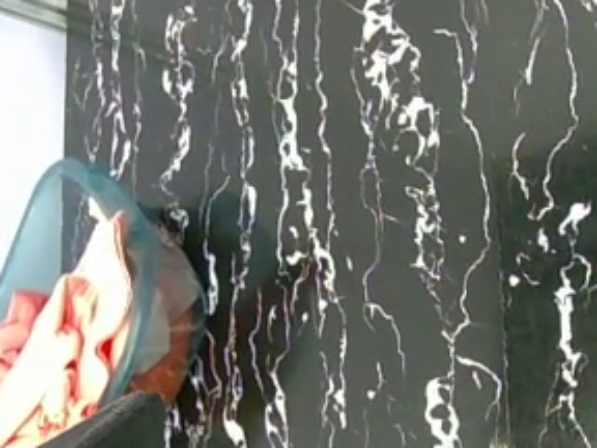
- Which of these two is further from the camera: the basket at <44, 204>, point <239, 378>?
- It would be the basket at <44, 204>.
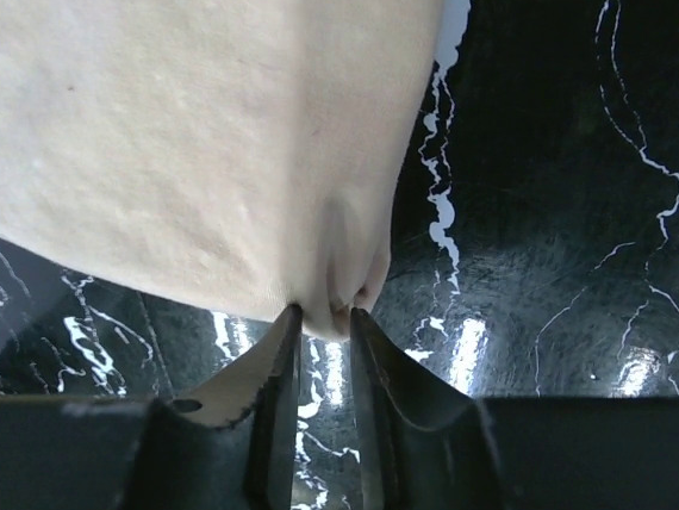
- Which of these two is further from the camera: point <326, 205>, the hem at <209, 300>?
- It would be the hem at <209, 300>.
